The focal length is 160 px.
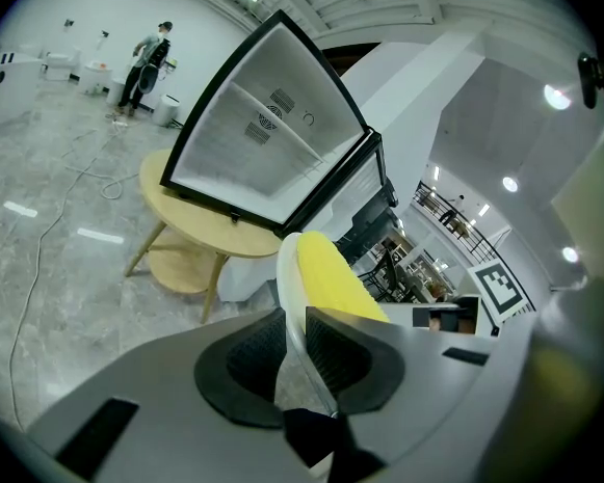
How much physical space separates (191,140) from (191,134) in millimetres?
14

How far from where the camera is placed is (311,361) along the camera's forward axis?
9.6 cm

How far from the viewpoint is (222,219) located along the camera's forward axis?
41.7 centimetres

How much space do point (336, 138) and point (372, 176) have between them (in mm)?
245

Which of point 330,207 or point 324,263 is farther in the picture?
point 330,207

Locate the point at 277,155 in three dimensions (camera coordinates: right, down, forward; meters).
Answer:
(-0.097, -0.344, 0.568)

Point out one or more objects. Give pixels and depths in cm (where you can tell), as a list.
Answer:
- person [148, 51]
- corn [335, 279]: 12.8 cm

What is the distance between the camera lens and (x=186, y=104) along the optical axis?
176.4cm

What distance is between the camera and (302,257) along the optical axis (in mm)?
141

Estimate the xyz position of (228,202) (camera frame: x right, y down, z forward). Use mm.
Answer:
(-206, -110, 402)

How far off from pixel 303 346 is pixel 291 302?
0.033 m

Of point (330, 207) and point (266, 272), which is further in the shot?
point (266, 272)

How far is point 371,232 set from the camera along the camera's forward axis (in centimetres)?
181.2

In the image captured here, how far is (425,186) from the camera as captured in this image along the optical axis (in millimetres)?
4560

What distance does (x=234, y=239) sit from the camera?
0.398 metres

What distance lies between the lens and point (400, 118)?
1.680 feet

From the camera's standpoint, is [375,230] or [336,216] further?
[375,230]

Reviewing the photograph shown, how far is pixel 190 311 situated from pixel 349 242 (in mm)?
1387
